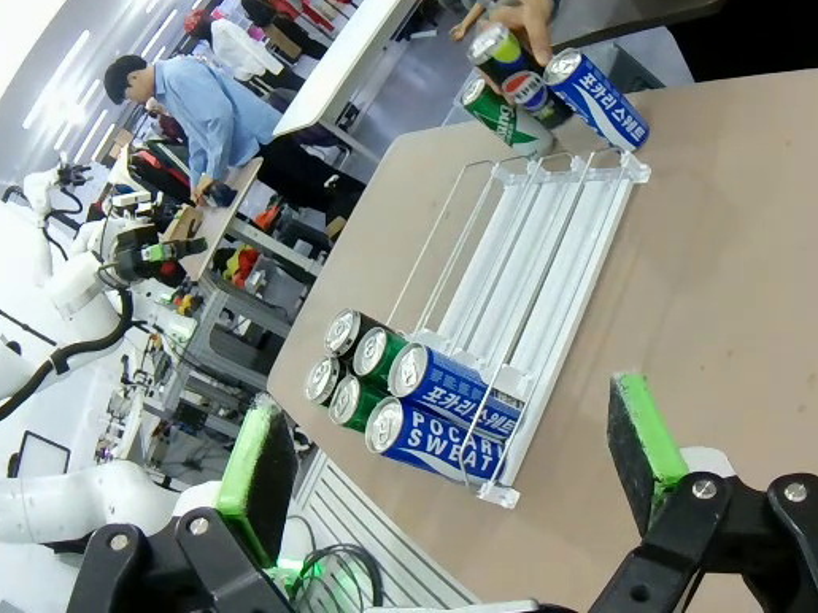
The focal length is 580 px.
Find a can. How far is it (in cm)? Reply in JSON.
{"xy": [575, 77], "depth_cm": 57.9}
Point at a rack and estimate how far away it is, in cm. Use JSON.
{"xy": [515, 283], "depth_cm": 66.5}
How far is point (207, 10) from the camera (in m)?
3.93
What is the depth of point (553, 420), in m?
0.54
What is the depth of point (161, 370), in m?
2.40
